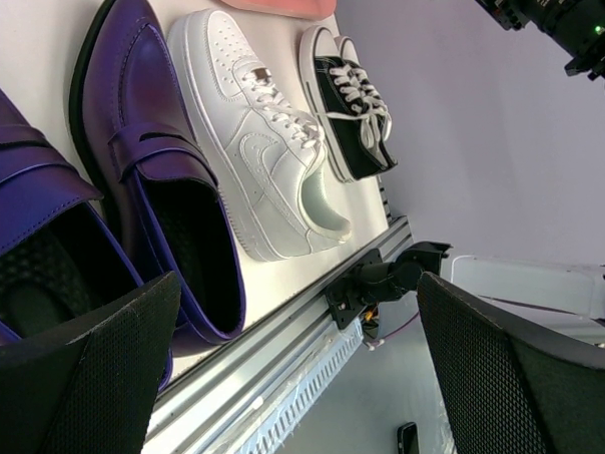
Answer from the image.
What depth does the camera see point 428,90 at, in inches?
Around 32.2 inches.
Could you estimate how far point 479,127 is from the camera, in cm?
Around 79.3 centimeters.
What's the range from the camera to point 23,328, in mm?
Around 231 millimeters.
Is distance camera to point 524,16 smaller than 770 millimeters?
Yes.
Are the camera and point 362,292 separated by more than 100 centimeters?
No.
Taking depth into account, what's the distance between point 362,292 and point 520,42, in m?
Around 0.549 meters.
